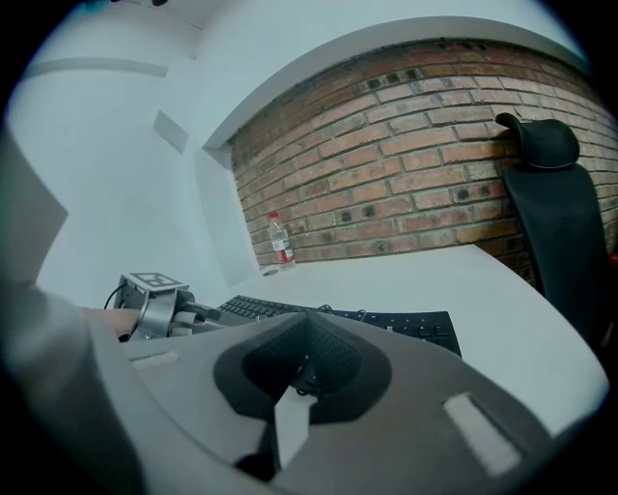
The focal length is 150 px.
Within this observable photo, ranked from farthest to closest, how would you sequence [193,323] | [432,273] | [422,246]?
[422,246] → [432,273] → [193,323]

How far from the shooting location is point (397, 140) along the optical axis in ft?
1.160

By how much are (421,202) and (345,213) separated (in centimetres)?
24.8

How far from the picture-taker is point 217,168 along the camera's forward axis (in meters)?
0.643

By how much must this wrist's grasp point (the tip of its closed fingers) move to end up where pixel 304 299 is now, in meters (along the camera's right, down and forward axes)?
(-0.004, 0.077, 0.226)

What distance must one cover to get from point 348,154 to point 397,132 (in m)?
0.173

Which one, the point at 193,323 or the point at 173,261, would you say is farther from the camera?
the point at 173,261

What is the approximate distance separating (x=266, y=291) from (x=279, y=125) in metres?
0.660

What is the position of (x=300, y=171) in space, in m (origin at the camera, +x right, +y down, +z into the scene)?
(-0.033, -0.281, 0.532)

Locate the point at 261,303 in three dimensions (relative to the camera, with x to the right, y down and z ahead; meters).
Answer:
(-0.111, 0.136, 0.314)

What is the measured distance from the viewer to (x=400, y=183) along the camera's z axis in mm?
387

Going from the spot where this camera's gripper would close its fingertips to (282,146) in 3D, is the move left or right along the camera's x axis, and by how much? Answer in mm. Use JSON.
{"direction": "left", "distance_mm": 105}

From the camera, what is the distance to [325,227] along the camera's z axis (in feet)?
1.781

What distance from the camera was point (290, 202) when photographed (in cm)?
58.9

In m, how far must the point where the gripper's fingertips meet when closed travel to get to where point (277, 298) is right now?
0.287

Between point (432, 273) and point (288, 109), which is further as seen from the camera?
point (288, 109)

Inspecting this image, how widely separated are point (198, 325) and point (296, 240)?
507 millimetres

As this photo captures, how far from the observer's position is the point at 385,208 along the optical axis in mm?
427

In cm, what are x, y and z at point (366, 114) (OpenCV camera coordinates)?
(18.7, -42.5, 36.8)

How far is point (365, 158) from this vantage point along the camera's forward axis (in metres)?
0.414

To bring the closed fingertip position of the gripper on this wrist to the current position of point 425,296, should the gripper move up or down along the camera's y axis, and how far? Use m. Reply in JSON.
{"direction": "down", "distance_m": 0.040}

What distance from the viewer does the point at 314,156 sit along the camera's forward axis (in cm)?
49.1

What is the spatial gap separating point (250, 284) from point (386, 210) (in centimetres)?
54.8

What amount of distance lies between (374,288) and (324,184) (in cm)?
38.3

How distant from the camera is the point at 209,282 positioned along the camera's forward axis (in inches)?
23.39

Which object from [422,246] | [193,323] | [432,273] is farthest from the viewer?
[422,246]

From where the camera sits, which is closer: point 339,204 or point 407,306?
point 407,306
